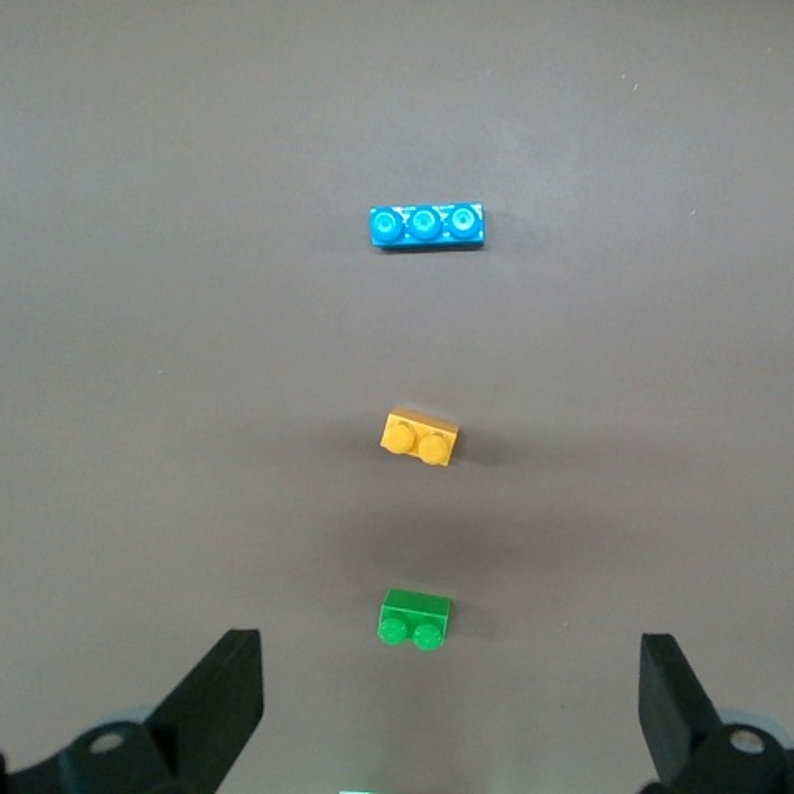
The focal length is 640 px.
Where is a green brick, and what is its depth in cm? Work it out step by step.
Location: (411, 616)
Opposite edges: (381, 614), (445, 625)
Apparent size = √((445 − 381)² + (625 − 614)²) = 65 px
Physical size ≈ 6.0 cm
Depth = focal length × physical size ÷ apparent size = 640 × 6.0 ÷ 65 = 59.1 cm
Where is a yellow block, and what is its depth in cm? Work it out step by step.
Location: (414, 434)
Opposite edges: (386, 426), (453, 447)
Apparent size = √((453 − 386)² + (447 − 426)²) = 70 px
Physical size ≈ 6.0 cm
Depth = focal length × physical size ÷ apparent size = 640 × 6.0 ÷ 70 = 54.9 cm
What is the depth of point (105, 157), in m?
0.558
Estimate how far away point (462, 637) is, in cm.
64.0
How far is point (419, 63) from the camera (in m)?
0.546
